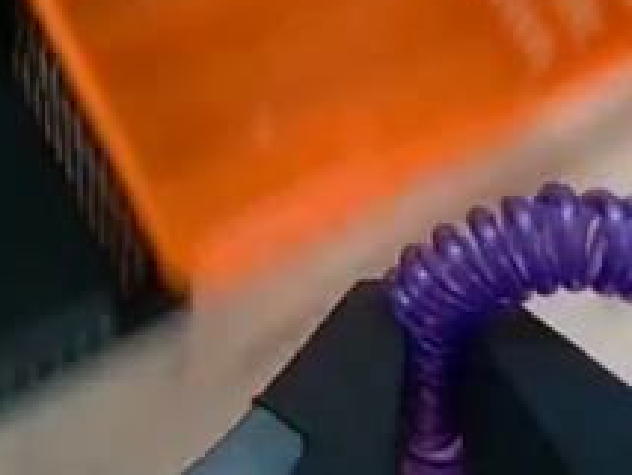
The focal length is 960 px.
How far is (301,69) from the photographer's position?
30.1 cm

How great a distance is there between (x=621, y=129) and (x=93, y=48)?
17.5cm

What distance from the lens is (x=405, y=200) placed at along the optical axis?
0.302m

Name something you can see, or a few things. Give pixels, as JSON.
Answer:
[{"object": "purple coiled plastic keychain", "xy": [600, 316]}]

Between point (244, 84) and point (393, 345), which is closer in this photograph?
point (393, 345)

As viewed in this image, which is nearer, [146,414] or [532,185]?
[146,414]

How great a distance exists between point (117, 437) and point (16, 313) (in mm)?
45

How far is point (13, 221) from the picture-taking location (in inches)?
10.90

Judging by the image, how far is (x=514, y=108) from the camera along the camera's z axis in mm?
256

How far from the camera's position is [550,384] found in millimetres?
80

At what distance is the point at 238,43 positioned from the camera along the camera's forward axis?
0.983 feet

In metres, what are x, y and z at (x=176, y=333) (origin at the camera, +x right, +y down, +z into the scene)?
(-0.040, 0.027, 0.283)

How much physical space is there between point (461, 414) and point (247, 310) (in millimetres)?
195

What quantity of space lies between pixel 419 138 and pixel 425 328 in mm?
215

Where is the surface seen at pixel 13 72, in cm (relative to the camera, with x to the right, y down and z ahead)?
(-8.8, -4.8, 28.2)

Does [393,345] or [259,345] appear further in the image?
[259,345]

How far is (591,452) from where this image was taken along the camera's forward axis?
68 millimetres

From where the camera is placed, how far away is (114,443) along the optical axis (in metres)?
0.274
